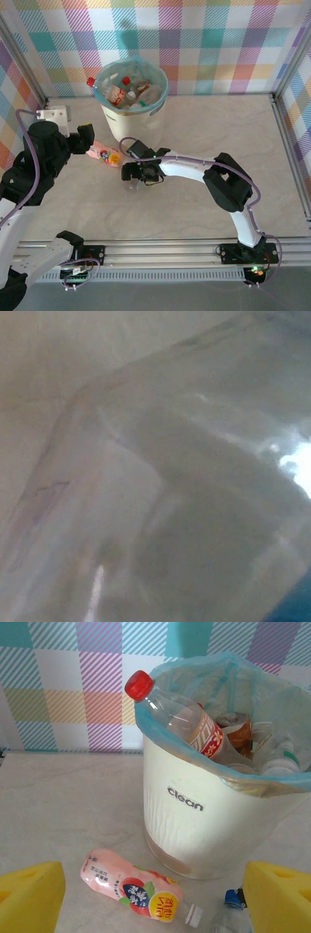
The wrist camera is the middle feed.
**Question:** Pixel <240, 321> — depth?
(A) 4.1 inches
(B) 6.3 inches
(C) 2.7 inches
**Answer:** A

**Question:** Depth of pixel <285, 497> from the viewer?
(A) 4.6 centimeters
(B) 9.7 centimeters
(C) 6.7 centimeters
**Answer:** B

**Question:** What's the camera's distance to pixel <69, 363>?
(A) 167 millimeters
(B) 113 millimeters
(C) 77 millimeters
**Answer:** B

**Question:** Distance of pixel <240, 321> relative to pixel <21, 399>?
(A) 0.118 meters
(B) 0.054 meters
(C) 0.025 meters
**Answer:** B

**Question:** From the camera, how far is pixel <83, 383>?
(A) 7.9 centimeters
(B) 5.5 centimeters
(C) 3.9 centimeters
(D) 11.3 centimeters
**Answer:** D

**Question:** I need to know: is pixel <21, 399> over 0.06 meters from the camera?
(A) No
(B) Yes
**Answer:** B

